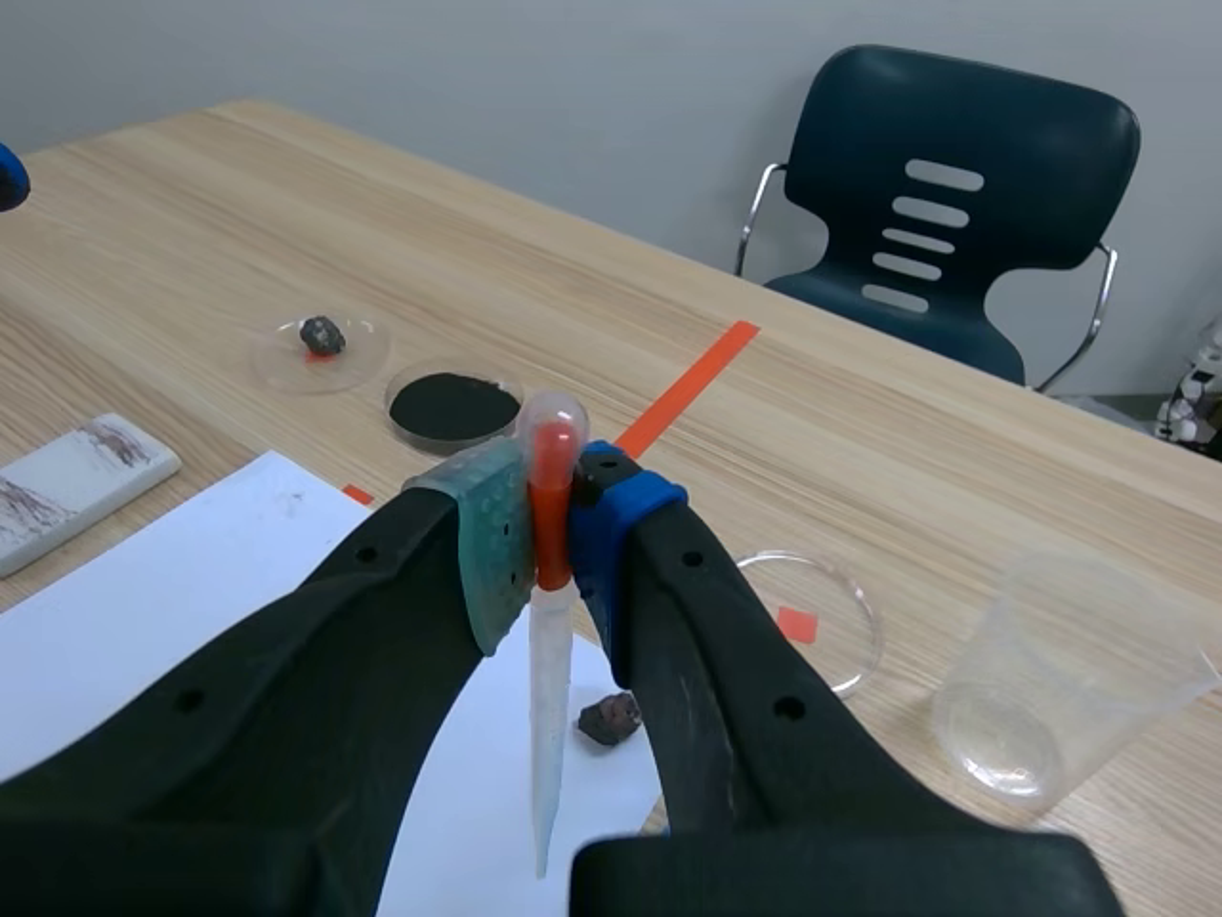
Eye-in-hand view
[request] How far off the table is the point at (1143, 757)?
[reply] approx. 0.000 meters
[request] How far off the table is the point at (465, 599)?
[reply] approx. 0.239 meters
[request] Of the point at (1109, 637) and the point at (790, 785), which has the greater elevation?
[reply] the point at (790, 785)
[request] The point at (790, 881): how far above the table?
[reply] approx. 0.275 meters
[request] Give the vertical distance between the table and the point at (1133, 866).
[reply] approx. 0.000 meters
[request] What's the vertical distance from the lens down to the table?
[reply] approx. 0.322 meters
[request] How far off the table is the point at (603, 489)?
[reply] approx. 0.249 meters
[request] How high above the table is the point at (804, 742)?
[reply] approx. 0.265 meters
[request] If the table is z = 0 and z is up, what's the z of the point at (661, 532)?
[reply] approx. 0.253 meters
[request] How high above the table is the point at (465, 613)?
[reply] approx. 0.237 meters
